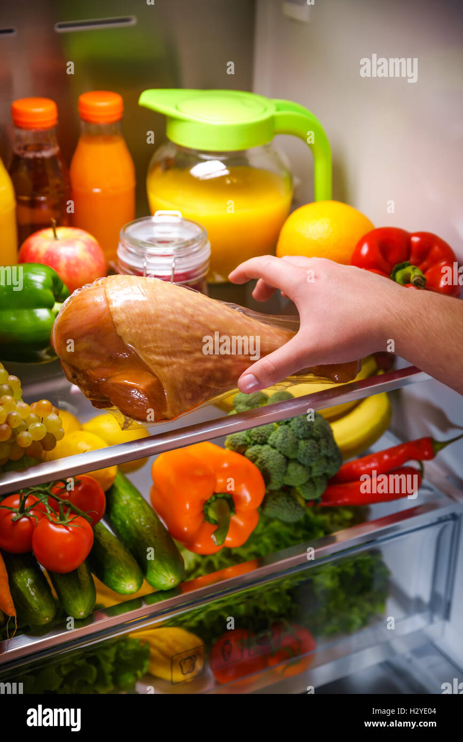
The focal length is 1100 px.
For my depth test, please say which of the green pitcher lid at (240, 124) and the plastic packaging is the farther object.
green pitcher lid
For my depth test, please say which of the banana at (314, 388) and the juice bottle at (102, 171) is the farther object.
juice bottle
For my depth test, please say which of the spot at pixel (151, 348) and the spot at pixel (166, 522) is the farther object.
spot at pixel (166, 522)
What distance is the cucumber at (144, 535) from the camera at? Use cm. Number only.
104.8
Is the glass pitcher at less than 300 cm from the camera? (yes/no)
Yes
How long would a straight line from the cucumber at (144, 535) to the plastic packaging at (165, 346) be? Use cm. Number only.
21.5
